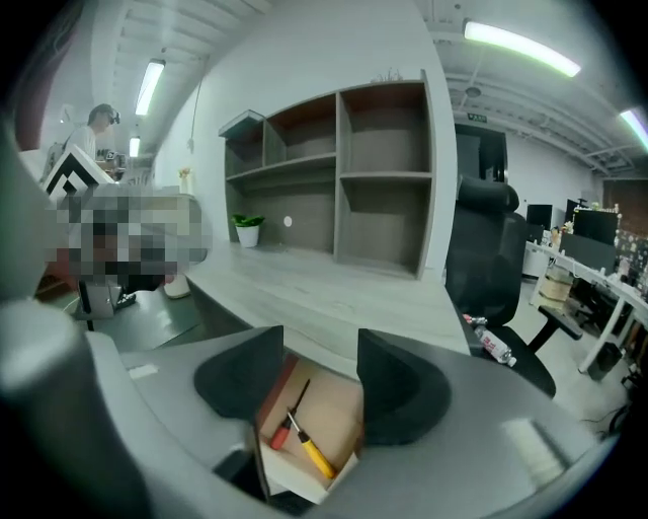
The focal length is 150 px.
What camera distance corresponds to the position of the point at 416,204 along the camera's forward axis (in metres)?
0.436

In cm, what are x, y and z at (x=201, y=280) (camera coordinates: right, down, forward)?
(-32.1, 7.3, 34.7)

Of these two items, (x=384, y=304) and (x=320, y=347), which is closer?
(x=320, y=347)

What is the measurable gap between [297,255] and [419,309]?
43.0 centimetres

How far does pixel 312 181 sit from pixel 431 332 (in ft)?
1.984

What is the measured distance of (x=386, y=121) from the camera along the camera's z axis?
1.321 feet

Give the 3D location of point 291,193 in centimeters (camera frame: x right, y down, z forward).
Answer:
(-13.7, -26.7, 65.0)

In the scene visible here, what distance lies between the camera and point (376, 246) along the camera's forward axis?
534mm

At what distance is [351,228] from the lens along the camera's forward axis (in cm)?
55.6

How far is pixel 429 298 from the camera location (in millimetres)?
287

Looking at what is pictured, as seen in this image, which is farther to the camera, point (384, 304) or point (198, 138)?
point (198, 138)

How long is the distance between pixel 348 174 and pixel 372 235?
23.0 centimetres

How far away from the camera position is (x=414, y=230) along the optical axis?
0.458m

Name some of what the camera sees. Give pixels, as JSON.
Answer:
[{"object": "open drawer", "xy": [330, 411]}, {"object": "yellow-handled screwdriver", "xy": [316, 456]}, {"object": "red-handled screwdriver", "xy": [279, 439]}]

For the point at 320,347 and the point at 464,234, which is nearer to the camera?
the point at 320,347

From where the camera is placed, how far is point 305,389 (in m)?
0.253

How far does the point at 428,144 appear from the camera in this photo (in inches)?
12.49

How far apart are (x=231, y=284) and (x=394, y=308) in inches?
14.45
